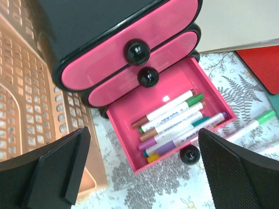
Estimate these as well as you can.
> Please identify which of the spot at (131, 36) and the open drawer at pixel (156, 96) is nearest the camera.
the spot at (131, 36)
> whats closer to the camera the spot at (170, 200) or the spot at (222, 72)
the spot at (170, 200)
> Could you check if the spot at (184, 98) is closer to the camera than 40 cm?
yep
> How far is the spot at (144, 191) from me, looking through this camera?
30 cm
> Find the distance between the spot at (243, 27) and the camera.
33 cm
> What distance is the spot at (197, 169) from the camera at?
29 cm
